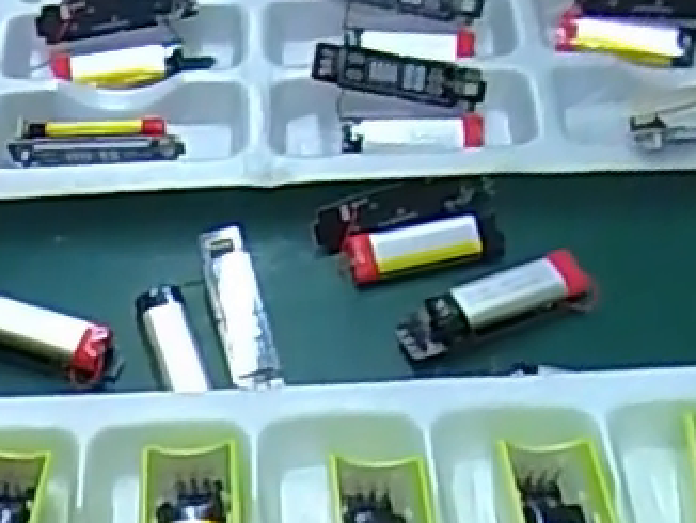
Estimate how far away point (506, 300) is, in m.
0.412
